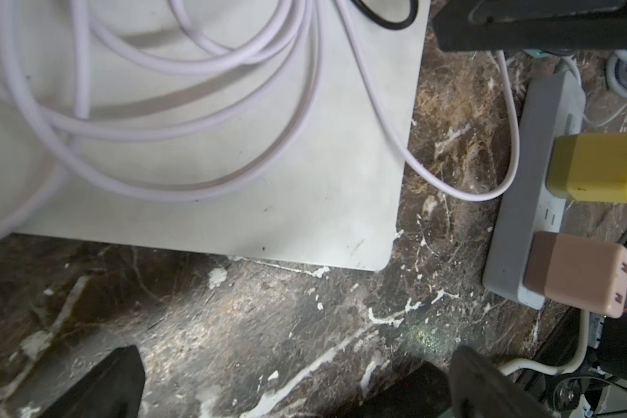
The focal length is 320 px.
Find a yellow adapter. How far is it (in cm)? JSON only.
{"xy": [597, 165], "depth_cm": 21.1}
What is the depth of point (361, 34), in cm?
15.7
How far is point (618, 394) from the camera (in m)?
0.404
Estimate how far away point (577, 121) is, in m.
0.256
